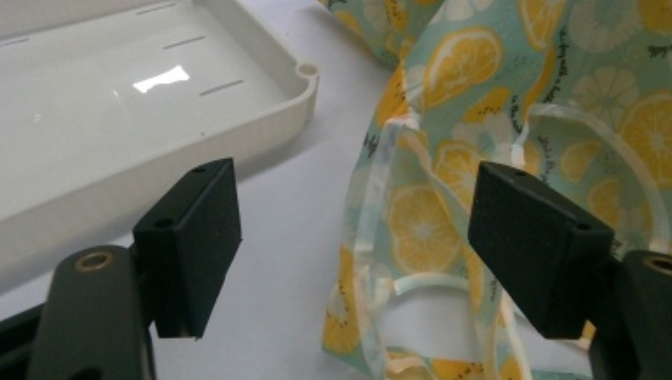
Q1. How far back from the lens is the spot at pixel [559, 281], in cm? Format: JSON
A1. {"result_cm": 7.6}

Q2. How far would I have to move to get from the spot at pixel [217, 319] to the spot at pixel [353, 297] in a straight line, in cm? Format: JSON
A2. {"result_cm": 7.8}

Q3. If I'm looking through this camera, how far away is the spot at pixel [217, 319], in cm? Format: JSON
A3. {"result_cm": 18.6}

Q4. Using depth, how far is the spot at pixel [559, 281] from the spot at pixel [545, 222], in cm? Format: JSON
A4. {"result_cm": 1.2}

Q5. How far back from the lens is the spot at pixel [634, 61], in cm? Format: JSON
A5. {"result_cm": 21.2}

Q6. Which object lies further away from the lens, the spot at pixel [545, 222] or the spot at pixel [461, 103]? Format: JSON
A6. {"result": "spot at pixel [461, 103]"}

Q7. As seen in the photo, which lies farther from the camera: the spot at pixel [402, 208] or the spot at pixel [353, 297]? Format: JSON
A7. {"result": "spot at pixel [402, 208]"}

